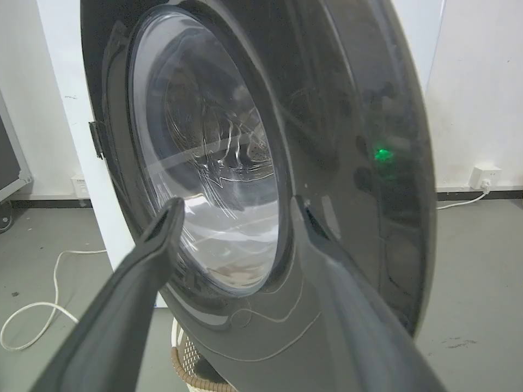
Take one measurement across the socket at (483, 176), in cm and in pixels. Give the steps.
Actual span ~ 11.0 cm
Opposite edges: (470, 176), (499, 176)
Apparent span = 499 - 470 = 29 px
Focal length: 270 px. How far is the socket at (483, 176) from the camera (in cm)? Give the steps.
Depth = focal length * actual span / apparent span = 270 * 11.0 / 29 = 102.4 cm
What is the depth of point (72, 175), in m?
1.122
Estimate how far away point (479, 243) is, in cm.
87.0
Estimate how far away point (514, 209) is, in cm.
103.1
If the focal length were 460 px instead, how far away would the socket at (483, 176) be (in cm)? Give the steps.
Depth = focal length * actual span / apparent span = 460 * 11.0 / 29 = 174.5 cm
